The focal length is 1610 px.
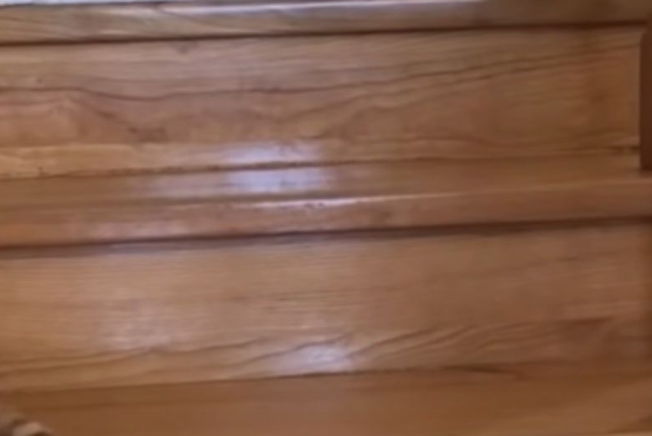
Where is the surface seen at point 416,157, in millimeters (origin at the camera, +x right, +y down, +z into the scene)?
(91, -62, 1644)

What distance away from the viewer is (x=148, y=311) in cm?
144

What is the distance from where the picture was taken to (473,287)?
4.87 feet

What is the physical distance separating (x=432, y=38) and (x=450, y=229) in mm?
257

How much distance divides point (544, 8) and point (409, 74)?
0.49 feet

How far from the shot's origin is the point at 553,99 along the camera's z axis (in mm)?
1666

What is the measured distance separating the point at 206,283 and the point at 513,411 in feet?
0.98

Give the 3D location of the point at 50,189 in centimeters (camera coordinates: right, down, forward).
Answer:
(-26, -3, 152)

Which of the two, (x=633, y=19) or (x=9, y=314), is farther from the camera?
(x=633, y=19)

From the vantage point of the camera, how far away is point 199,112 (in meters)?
1.61

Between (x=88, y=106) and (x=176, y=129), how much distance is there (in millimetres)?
90

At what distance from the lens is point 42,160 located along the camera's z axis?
5.20 ft

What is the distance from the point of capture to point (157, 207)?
4.66 feet

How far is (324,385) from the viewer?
4.71 ft

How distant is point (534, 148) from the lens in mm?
1662

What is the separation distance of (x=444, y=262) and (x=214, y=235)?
216 mm

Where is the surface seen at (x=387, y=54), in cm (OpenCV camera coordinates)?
(6, -16, 163)

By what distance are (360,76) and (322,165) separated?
0.33ft

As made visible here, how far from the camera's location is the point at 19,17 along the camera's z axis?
155 cm
